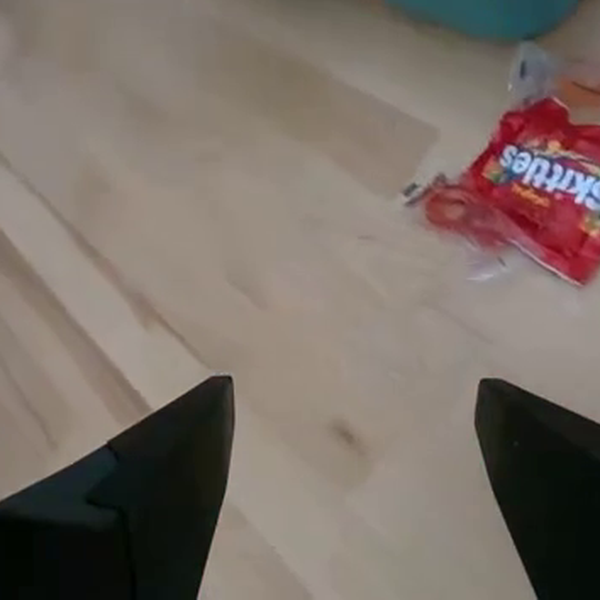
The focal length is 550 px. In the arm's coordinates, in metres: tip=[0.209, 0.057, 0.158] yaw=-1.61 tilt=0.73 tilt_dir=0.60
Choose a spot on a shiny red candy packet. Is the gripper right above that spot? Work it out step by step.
Shiny red candy packet: at (565, 177)
Spot straight below the gripper: (498, 405)
Error right in the image ≈ 0.038 m
Error up in the image ≈ 0.104 m
Image right, in the arm's axes = (cos(yaw), sin(yaw)) = (cos(-1.61), sin(-1.61)) = (-0.039, -0.999)
Image up, in the arm's axes = (-sin(yaw), cos(yaw)) = (0.999, -0.039)
Move = error right · image right + error up · image up = 0.038 · (-0.039, -0.999) + 0.104 · (0.999, -0.039) = (0.102, -0.042) m
Goal = tip + move = (0.209, 0.057) + (0.102, -0.042) = (0.311, 0.015) m
Length of the move = √(0.102² + (-0.042)²) = 0.110 m
Lined up (within 0.02 m)? 0.110 ≥ 0.02, so no
